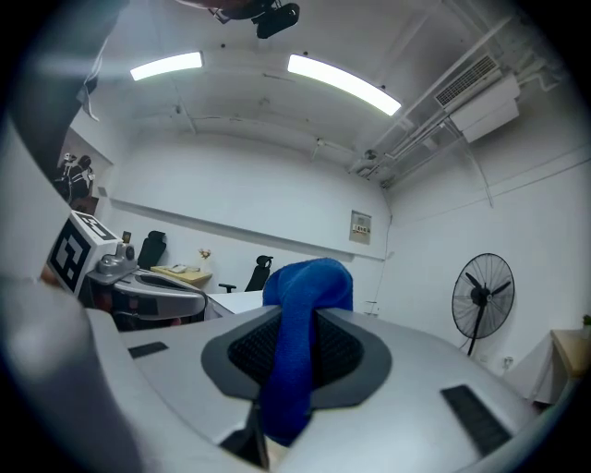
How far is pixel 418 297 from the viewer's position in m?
1.500

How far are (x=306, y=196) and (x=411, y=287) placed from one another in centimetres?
216.7

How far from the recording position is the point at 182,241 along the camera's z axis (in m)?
1.781

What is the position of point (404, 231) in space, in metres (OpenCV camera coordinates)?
(1.835, -0.096, 2.050)

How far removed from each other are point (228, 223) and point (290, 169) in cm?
131.9

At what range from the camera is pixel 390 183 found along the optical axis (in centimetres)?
245.0

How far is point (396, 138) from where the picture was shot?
1616 millimetres

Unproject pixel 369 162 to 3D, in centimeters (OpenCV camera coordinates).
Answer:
(126.6, -131.8, 212.3)

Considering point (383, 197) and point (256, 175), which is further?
point (383, 197)

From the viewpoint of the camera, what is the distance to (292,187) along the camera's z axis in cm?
217.2

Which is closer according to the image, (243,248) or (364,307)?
(243,248)

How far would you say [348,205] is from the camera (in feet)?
7.717

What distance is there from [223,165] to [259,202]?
91.9cm

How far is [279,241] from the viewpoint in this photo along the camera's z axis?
209.4cm

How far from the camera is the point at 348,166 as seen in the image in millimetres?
2416

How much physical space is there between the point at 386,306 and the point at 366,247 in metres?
1.093

